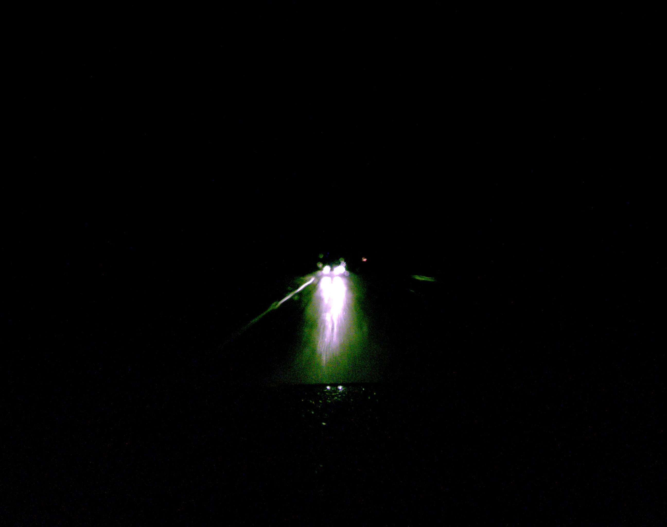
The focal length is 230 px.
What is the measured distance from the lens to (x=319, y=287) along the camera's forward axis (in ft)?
54.6

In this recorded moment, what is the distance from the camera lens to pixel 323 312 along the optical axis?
8147 mm

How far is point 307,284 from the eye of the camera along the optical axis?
19.0 m

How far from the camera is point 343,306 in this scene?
9.11 metres

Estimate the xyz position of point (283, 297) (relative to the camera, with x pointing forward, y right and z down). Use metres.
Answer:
(10.39, -2.29, 1.37)

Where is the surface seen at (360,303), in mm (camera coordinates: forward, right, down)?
(9446, 1057, 1521)

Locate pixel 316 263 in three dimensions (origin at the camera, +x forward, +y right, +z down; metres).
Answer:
(78.32, -5.98, -0.78)

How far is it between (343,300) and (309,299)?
6.12 ft

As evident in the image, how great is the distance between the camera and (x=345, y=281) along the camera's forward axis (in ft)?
68.9

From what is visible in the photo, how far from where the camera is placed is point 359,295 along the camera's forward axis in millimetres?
11689

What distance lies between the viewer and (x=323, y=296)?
1220cm

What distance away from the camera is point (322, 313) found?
800 centimetres

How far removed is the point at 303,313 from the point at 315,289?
23.8 feet

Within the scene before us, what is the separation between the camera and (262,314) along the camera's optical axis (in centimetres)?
750
